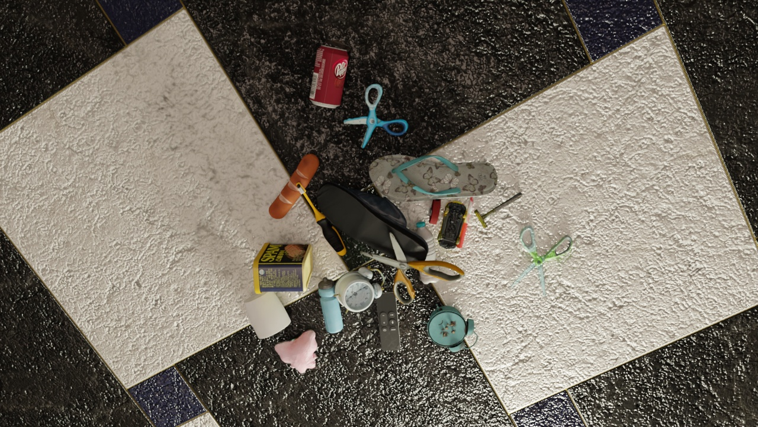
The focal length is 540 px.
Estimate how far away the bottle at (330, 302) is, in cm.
123.2
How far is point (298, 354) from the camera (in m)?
1.240
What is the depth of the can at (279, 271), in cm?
116.3
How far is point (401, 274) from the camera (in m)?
1.153
